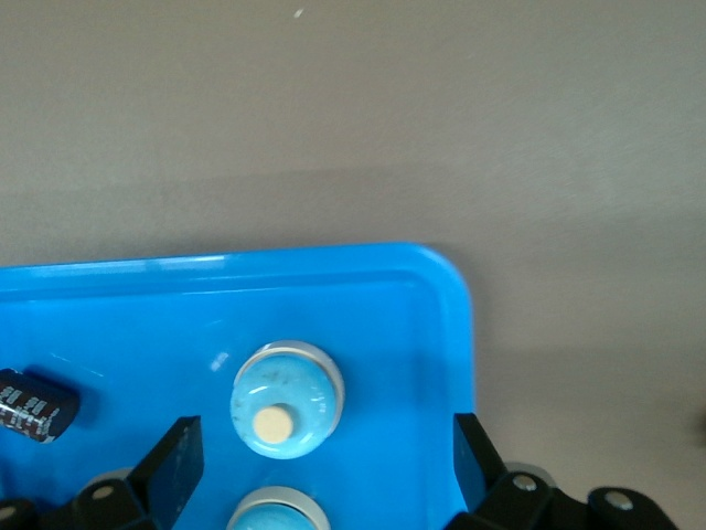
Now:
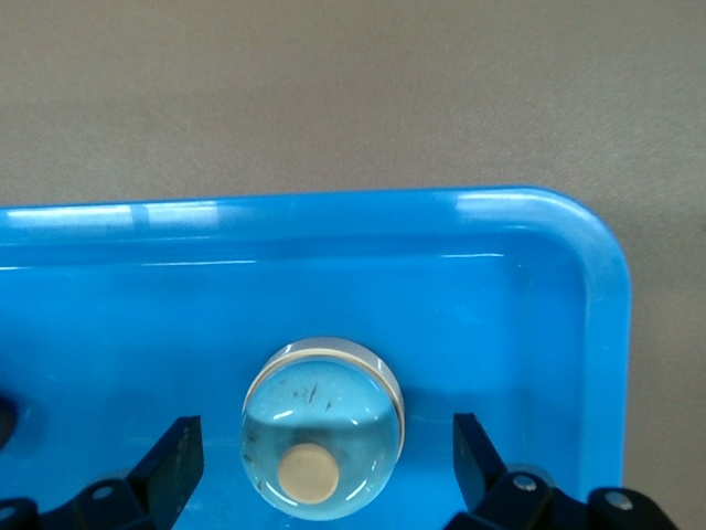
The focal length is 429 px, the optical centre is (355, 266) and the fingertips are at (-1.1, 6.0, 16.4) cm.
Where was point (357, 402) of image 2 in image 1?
[304, 378]
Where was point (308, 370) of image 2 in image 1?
[273, 361]
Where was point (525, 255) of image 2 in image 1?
[411, 282]
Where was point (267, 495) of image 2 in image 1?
[249, 441]
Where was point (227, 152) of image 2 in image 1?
[220, 218]
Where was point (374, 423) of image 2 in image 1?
[315, 391]
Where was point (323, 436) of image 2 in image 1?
[282, 401]
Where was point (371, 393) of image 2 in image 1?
[312, 373]
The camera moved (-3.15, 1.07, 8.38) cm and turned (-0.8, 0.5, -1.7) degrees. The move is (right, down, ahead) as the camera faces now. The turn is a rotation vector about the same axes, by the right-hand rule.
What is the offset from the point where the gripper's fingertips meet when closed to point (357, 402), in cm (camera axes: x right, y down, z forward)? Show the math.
In image 1: (304, 378)
Lens distortion: small
Corrected for the turn = (304, 378) rotated by (0.8, -0.5, 1.7) degrees = (297, 370)
Disparity in x = 297 - 357 = -60 px
Pixels from centre = 297 - 355 = -58 px
Depth = (focal length × move right - pixels from centre × move ahead) / disparity = (429 × (-3.15) - (-58) × 8.38) / (-60) = (-1351.35 - (-486.04)) / (-60) = -865.31 / (-60) = 14.4 cm
Right of the camera = (x - centre x) × depth / focal length = (357 - 355) × 14.4 / 429 = 0.1 cm
Down from the camera = (y - centre y) × depth / focal length = (402 - 266) × 14.4 / 429 = 4.6 cm
From the fingertips = (right, down, depth) - fingertips = (0.1, 4.6, 14.4) - (-1.1, 6.0, 16.4) = (1.2, -1.4, -2.0) cm
Between the fingers? maybe
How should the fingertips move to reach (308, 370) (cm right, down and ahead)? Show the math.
In image 1: (273, 361)
Lens distortion: small
Corrected for the turn = (273, 361) rotated by (0.8, -0.5, 1.7) degrees = (267, 352)
Disparity in x = 267 - 308 = -41 px
Pixels from centre = 267 - 355 = -88 px
Depth = (focal length × move right - pixels from centre × move ahead) / disparity = (429 × (-3.15) - (-88) × 8.38) / (-41) = (-1351.35 - (-737.44)) / (-41) = -613.91 / (-41) = 15.0 cm
Right of the camera = (x - centre x) × depth / focal length = (308 - 355) × 15.0 / 429 = -1.6 cm
Down from the camera = (y - centre y) × depth / focal length = (370 - 266) × 15.0 / 429 = 3.6 cm
From the fingertips = (right, down, depth) - fingertips = (-1.6, 3.6, 15.0) - (-1.1, 6.0, 16.4) = (-0.5, -2.4, -1.4) cm
Between the fingers? no
